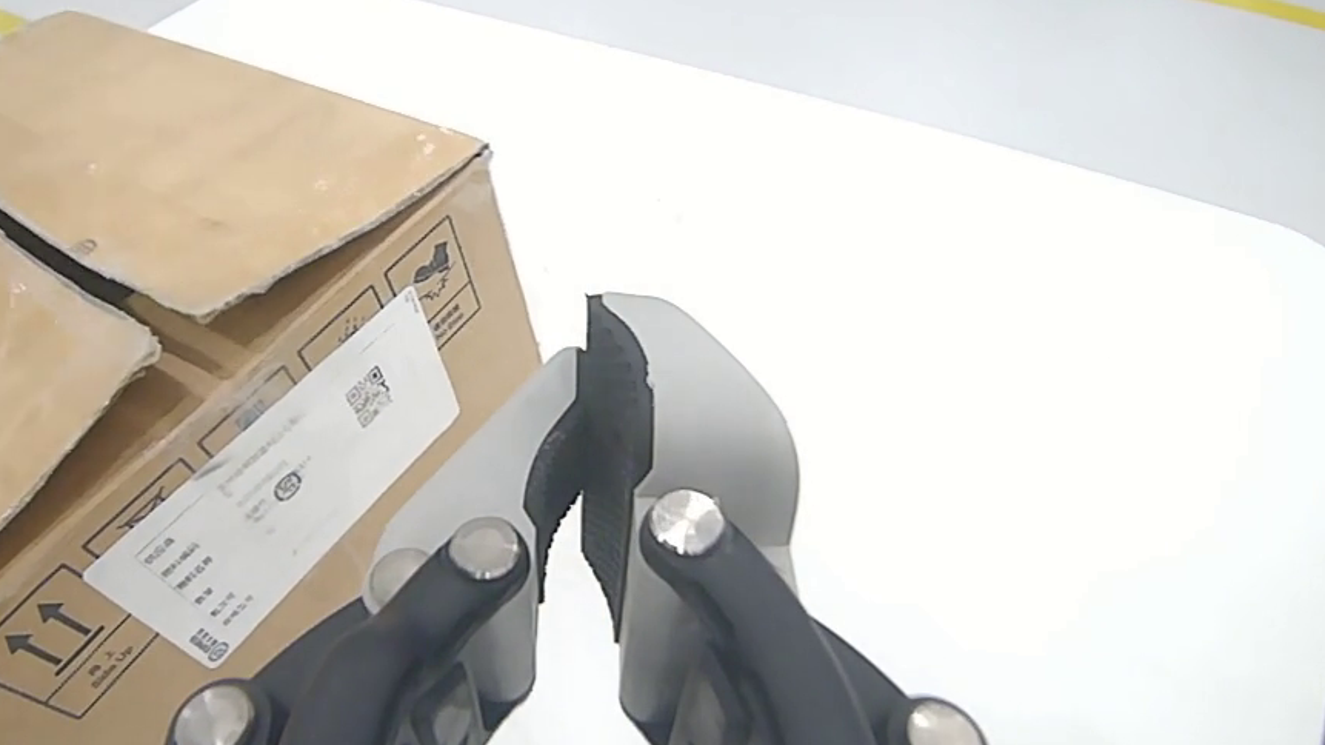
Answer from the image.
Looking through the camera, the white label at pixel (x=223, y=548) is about twenty-three centimetres away.
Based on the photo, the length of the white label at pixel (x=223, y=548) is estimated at thirteen centimetres.
